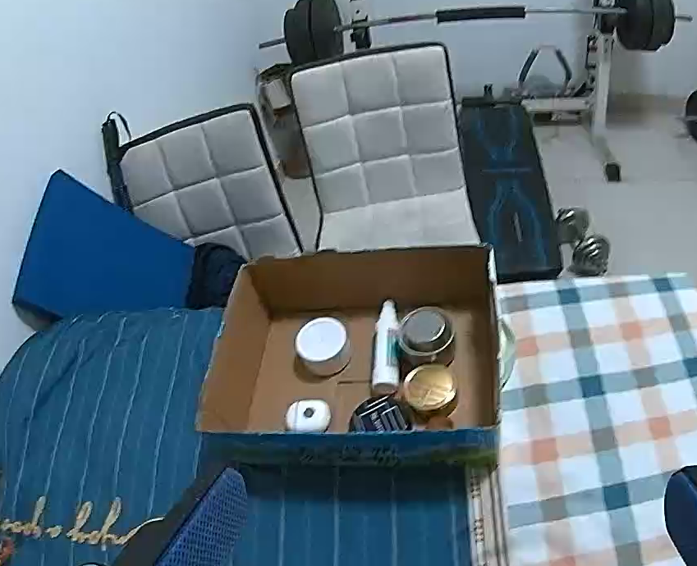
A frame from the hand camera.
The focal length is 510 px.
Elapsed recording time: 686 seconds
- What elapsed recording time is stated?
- The stated elapsed recording time is 686 seconds.
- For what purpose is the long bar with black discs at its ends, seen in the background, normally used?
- It is normally used for weightlifting and strength training.
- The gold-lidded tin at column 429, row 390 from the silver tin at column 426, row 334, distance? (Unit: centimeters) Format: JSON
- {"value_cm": 6.6}
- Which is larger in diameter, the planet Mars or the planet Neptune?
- Neptune is larger in diameter than Mars.
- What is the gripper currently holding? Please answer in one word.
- Nothing
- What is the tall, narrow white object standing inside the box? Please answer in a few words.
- A slim white bottle
